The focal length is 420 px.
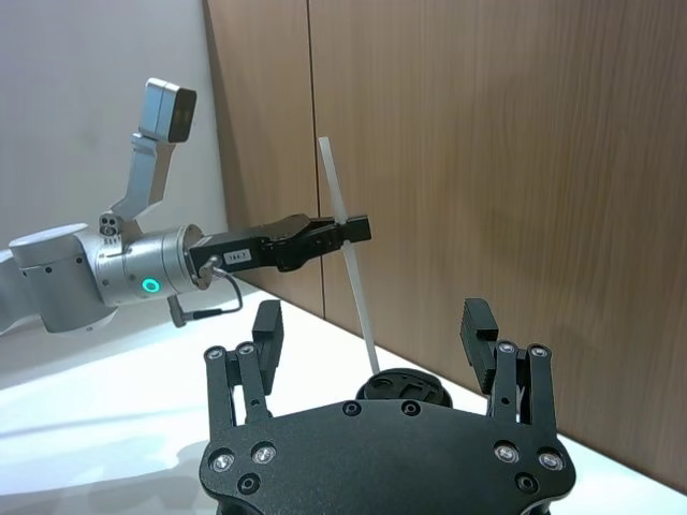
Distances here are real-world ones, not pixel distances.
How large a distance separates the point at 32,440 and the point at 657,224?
71.4 cm

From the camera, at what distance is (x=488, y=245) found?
0.49m

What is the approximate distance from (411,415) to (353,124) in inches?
20.99

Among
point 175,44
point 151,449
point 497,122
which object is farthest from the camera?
point 175,44

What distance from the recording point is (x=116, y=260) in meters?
0.33

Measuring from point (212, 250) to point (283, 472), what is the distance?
0.823 feet

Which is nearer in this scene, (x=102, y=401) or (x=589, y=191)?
(x=589, y=191)

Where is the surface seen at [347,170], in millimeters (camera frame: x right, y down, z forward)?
(2, -131, 634)

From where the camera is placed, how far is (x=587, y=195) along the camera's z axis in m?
0.40

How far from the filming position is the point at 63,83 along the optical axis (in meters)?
0.72

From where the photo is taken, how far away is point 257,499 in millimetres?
99

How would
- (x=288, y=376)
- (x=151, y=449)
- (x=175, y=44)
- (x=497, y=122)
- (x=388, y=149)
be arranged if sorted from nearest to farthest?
(x=497, y=122)
(x=151, y=449)
(x=388, y=149)
(x=288, y=376)
(x=175, y=44)

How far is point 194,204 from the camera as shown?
929 mm

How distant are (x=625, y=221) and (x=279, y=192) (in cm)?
56.5

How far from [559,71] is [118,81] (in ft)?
2.44

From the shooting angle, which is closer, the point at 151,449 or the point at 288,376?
the point at 151,449

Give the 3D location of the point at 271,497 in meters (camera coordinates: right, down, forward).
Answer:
(-0.018, 0.057, 0.099)

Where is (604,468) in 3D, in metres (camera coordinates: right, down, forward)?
(0.259, 0.212, 0.418)

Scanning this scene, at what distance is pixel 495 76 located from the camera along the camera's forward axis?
0.43 metres

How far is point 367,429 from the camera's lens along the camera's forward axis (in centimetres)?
11.6

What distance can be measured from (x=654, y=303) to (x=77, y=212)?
89.4 centimetres

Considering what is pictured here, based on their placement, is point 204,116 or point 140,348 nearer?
point 140,348

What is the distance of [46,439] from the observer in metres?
0.51
